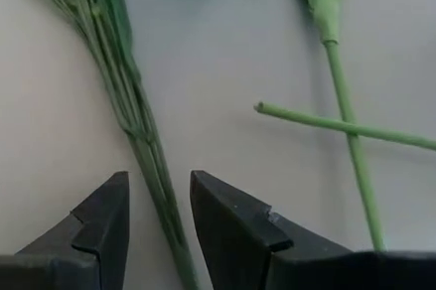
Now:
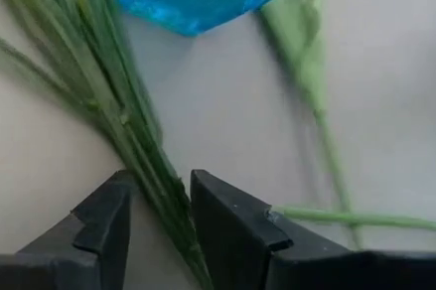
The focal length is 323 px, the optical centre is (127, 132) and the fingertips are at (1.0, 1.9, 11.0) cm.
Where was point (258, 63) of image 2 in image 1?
out of view
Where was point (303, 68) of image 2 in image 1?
out of view
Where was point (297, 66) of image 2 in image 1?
out of view
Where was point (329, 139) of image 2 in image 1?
[337, 64]
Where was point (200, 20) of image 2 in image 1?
out of view
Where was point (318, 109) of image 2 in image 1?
[329, 39]
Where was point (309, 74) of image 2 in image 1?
[325, 5]
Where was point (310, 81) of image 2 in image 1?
[326, 12]
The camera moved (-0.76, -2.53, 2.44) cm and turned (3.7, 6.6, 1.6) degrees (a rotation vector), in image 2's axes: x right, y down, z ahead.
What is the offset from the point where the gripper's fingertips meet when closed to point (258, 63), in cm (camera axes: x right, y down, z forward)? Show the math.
In image 1: out of view, so can't triangulate
Estimated depth ~ 15.4 cm
Right of the camera = (x - centre x) * depth / focal length = (258 - 127) * 15.4 / 323 = 6.2 cm
Down from the camera = (y - centre y) * depth / focal length = (63 - 132) * 15.4 / 323 = -3.3 cm
Offset = (right, down, depth) - fingertips = (6.2, -3.3, 15.4) - (1.0, 1.9, 11.0) = (5.2, -5.2, 4.4) cm
Would the fingertips close on that exact spot? no
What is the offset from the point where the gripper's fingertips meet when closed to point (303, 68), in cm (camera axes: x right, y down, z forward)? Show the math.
In image 1: out of view, so can't triangulate
Estimated depth ~ 15.1 cm
Right of the camera = (x - centre x) * depth / focal length = (303 - 127) * 15.1 / 323 = 8.2 cm
Down from the camera = (y - centre y) * depth / focal length = (68 - 132) * 15.1 / 323 = -3.0 cm
Offset = (right, down, depth) - fingertips = (8.2, -3.0, 15.1) - (1.0, 1.9, 11.0) = (7.2, -4.9, 4.1) cm
Would the fingertips close on that exact spot? no
